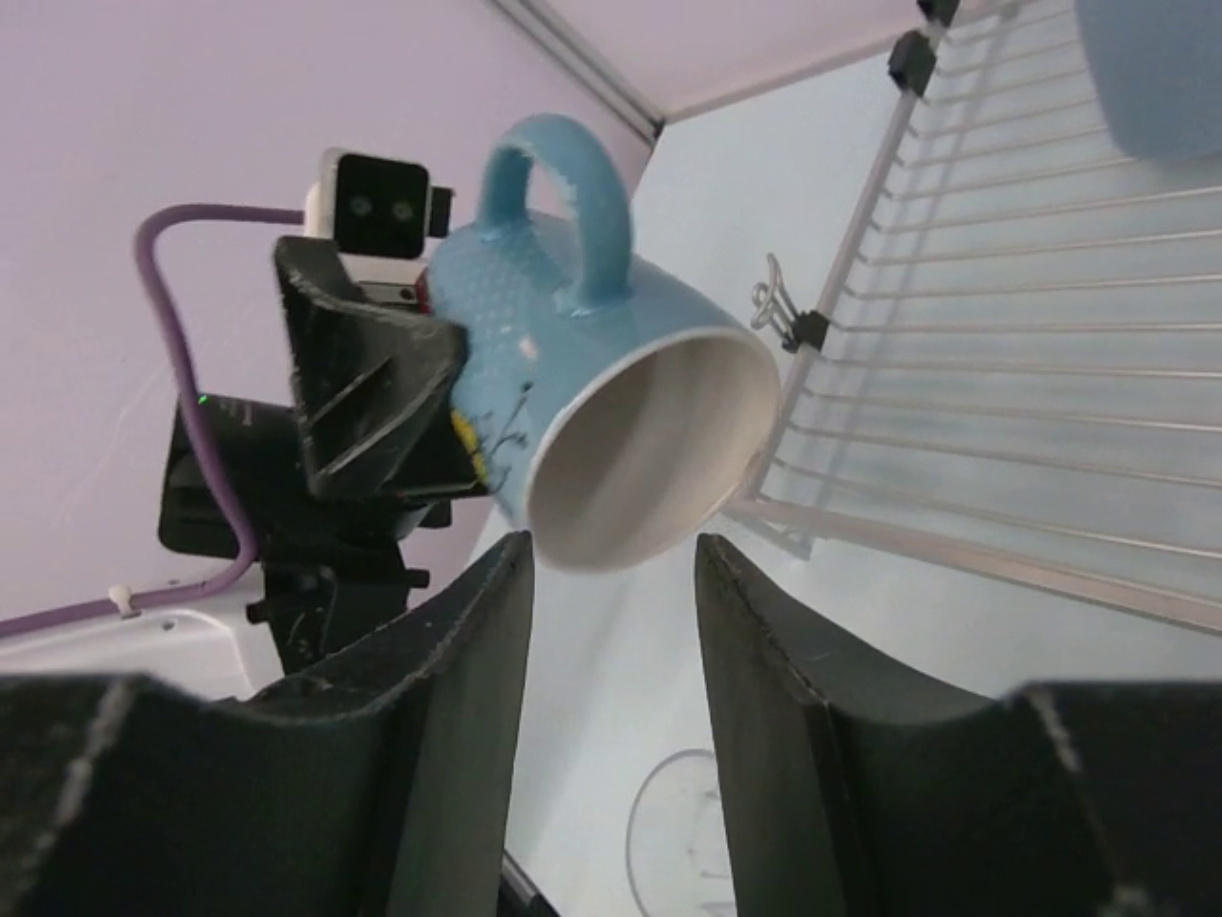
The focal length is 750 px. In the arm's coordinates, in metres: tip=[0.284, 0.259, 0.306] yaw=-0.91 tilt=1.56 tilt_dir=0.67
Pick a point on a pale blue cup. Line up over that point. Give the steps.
Pale blue cup: pixel (617, 402)
Going straight down, the gripper lands at: (1124, 800)
Offset right in the picture ≈ -0.026 m
Offset up in the picture ≈ 0.074 m
Picture right, in the arm's axes = (cos(yaw), sin(yaw)) = (cos(-0.91), sin(-0.91)) = (0.614, -0.790)
Picture up, in the arm's axes = (-sin(yaw), cos(yaw)) = (0.790, 0.614)
Move = offset right * picture right + offset up * picture up = -0.026 * (0.614, -0.790) + 0.074 * (0.790, 0.614) = (0.042, 0.066) m
Target = tip + move = (0.284, 0.259) + (0.042, 0.066) = (0.326, 0.325) m
Length of the move = sqrt(0.042^2 + 0.066^2) = 0.078 m
Lined up before the move (within 0.02 m)? 0.078 >= 0.02, so no
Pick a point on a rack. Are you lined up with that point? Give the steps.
Rack: pixel (1003, 415)
Going straight down, the gripper lands at: (1124, 800)
Offset right in the picture ≈ 0.017 m (measured in the arm's xy plane; from this camera angle, the point appears left of the landing spot)
Offset up in the picture ≈ 0.193 m
Picture right, in the arm's axes = (cos(yaw), sin(yaw)) = (cos(-0.91), sin(-0.91)) = (0.614, -0.790)
Picture up, in the arm's axes = (-sin(yaw), cos(yaw)) = (0.790, 0.614)
Move = offset right * picture right + offset up * picture up = 0.017 * (0.614, -0.790) + 0.193 * (0.790, 0.614) = (0.163, 0.105) m
Target = tip + move = (0.284, 0.259) + (0.163, 0.105) = (0.447, 0.364) m
Length of the move = sqrt(0.163^2 + 0.105^2) = 0.194 m
Lined up (within 0.02 m)? 0.194 >= 0.02, so no
